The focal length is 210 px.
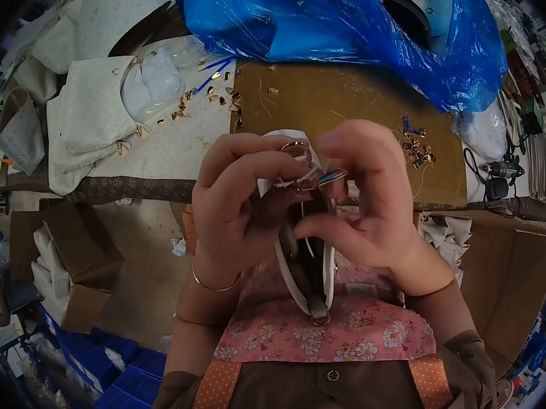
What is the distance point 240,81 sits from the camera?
1.058 feet

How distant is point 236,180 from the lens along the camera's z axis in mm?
117

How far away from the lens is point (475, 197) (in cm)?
29.9

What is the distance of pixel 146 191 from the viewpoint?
353 mm

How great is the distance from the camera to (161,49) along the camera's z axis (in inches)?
11.70

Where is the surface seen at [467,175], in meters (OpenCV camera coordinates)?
(0.413, -0.064, 0.298)

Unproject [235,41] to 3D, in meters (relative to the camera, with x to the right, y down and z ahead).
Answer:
(-0.066, -0.277, 0.272)

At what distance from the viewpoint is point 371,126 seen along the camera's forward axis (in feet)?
0.365

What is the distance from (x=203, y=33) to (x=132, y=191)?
0.329 meters

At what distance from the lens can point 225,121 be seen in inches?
12.97

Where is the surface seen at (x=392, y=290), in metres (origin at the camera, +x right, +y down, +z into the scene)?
(0.203, 0.147, 0.293)

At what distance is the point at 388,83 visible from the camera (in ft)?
1.002

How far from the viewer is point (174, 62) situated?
1.032 ft

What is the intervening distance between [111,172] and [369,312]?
50.2 centimetres
